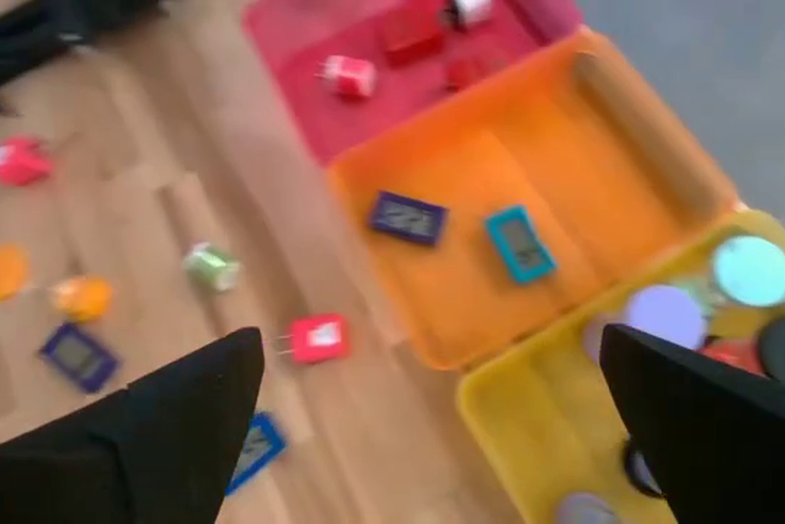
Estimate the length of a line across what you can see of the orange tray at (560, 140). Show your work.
True size ~ 26.7 cm
Opposite edges: (380, 274), (675, 118)
Size in the image = sqrt((675 - 380)**2 + (274 - 118)**2) = 334 px
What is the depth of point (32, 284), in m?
0.446
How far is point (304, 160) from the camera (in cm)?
45.3
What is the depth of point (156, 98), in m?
0.495
